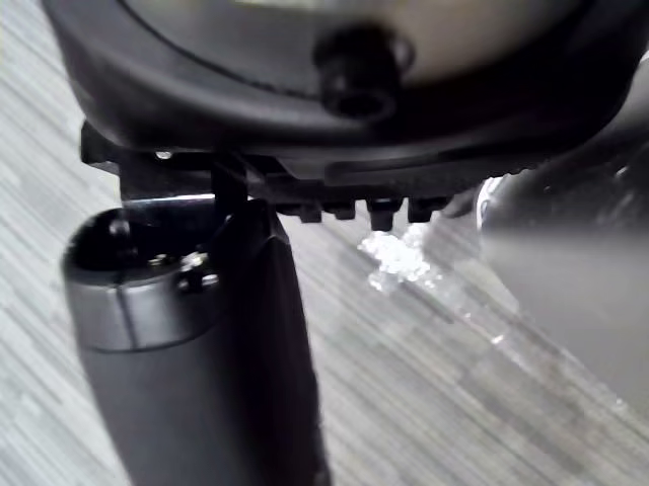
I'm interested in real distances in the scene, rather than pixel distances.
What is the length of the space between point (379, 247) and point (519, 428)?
49.9 cm

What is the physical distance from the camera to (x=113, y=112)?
0.170 ft

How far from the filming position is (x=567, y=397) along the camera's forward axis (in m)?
0.608

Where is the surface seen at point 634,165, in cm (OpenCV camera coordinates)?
(12.3, -3.4, 12.4)

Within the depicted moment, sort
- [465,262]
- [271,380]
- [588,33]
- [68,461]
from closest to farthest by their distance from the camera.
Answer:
[588,33] < [271,380] < [465,262] < [68,461]

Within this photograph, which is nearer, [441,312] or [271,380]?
[271,380]

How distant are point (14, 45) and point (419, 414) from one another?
136.8cm

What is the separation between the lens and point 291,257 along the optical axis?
0.079 metres

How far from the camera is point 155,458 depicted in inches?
2.38

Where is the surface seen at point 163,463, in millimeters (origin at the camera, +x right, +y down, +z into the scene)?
(-33, 42, 61)

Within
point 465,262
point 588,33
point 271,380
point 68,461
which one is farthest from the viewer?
point 68,461

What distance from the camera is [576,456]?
2.081ft

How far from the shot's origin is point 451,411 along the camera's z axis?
2.269 feet

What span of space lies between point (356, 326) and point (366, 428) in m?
0.278

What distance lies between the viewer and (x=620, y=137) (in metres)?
0.130

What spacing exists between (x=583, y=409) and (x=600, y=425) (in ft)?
0.169

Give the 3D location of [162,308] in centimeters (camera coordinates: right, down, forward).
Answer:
(-2.8, 1.0, 5.2)

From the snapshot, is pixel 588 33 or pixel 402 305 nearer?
pixel 588 33

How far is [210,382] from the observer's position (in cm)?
5.8

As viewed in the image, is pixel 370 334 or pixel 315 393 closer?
pixel 315 393

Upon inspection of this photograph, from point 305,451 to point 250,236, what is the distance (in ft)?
0.178

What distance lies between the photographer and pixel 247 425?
0.063 metres

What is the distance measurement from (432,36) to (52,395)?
1380 millimetres
